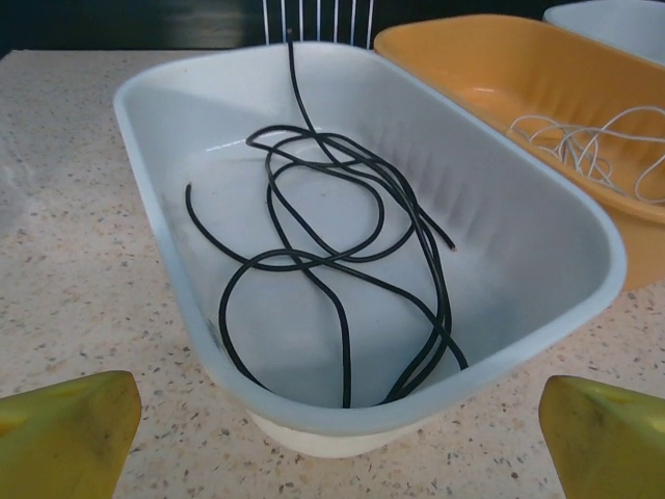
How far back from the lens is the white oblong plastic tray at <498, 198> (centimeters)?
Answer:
20.2 centimeters
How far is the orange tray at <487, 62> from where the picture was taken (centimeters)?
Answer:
35.1 centimeters
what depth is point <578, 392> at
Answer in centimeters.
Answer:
8.0 centimeters
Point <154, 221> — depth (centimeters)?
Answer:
14.5 centimeters
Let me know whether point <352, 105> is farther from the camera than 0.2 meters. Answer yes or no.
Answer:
yes
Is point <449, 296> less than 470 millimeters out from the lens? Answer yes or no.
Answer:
yes
